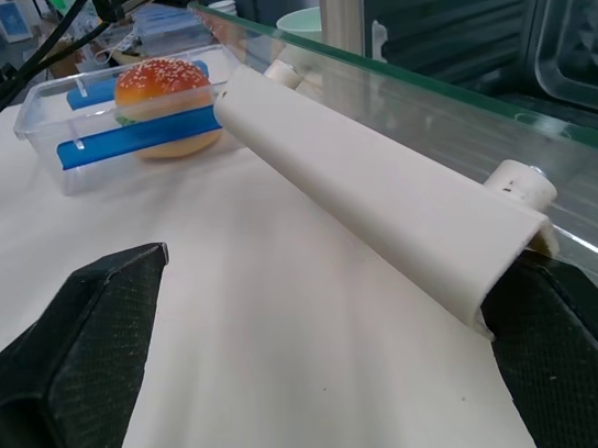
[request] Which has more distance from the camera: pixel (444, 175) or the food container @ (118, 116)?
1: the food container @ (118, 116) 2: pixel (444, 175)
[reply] 1
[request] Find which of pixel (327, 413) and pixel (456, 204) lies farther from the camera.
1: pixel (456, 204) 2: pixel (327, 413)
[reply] 2
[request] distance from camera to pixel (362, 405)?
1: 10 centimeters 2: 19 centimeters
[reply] 2
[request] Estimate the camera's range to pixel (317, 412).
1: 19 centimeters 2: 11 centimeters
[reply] 1
